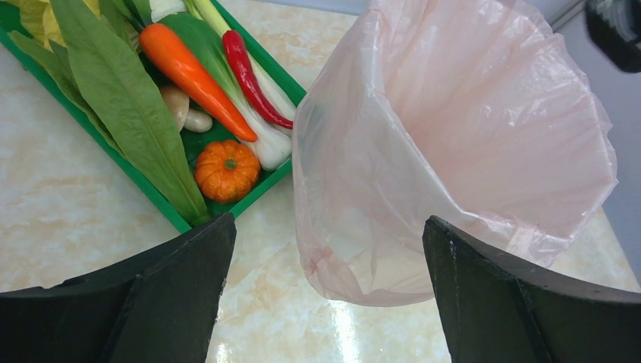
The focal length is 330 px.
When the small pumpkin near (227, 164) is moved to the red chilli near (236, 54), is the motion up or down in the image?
Up
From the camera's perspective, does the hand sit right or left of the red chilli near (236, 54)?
Right
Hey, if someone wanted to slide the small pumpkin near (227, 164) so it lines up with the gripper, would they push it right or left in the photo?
Right
